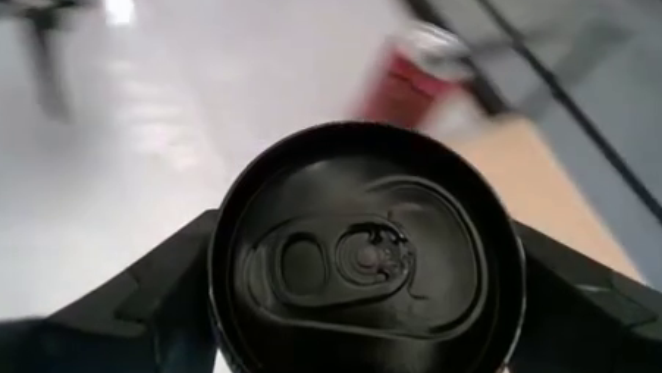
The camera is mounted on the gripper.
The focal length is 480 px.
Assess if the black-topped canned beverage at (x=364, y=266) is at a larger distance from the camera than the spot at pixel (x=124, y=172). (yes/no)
no

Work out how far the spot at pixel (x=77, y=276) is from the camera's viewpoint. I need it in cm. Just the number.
35.0

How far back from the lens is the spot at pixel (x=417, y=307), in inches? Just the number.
3.2

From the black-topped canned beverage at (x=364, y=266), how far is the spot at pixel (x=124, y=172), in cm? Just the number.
35.9

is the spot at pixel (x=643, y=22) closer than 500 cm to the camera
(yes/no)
yes

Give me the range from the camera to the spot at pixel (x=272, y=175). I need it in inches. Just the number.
3.5

